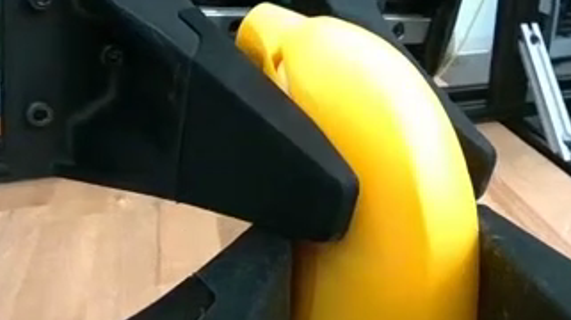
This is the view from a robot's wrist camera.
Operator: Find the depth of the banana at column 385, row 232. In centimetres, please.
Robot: roughly 8.5 centimetres
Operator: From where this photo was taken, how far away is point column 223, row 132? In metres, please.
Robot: roughly 0.098 metres
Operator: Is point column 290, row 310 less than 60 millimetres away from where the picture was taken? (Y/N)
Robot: N
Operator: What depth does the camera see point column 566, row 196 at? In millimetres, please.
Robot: roughly 494 millimetres
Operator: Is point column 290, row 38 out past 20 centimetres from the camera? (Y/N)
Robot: N
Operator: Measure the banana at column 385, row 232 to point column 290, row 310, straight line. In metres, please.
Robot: roughly 0.020 metres
